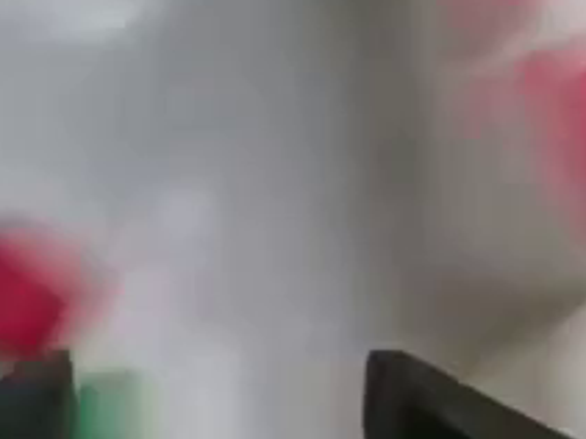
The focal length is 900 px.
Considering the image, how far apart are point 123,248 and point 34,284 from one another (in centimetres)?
2.9

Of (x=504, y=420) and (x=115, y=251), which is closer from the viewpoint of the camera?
(x=504, y=420)

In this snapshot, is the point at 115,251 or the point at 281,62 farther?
the point at 281,62

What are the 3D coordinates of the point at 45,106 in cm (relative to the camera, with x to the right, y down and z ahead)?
(-7.0, -3.2, 24.9)

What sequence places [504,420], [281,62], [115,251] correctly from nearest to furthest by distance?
[504,420] → [115,251] → [281,62]

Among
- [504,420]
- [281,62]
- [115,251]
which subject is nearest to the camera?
[504,420]

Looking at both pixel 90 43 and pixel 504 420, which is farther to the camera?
pixel 90 43

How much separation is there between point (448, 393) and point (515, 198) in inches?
5.57

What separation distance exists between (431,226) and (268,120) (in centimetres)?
5.6

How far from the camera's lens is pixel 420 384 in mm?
96

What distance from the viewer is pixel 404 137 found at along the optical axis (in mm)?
278

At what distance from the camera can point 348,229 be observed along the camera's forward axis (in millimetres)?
265

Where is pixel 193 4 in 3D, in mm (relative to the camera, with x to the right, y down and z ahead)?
(-31, -65, 271)

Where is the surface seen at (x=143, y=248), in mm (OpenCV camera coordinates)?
(-42, 8, 246)

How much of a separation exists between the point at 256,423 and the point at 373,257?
0.059 metres

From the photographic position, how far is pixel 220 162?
260mm

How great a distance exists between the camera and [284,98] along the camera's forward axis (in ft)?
0.889

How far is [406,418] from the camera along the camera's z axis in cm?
9.4

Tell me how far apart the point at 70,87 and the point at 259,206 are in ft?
0.210

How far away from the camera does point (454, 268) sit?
0.262 m

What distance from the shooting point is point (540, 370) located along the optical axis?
0.219 meters

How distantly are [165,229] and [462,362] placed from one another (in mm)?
91

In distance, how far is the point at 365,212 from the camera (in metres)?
0.268
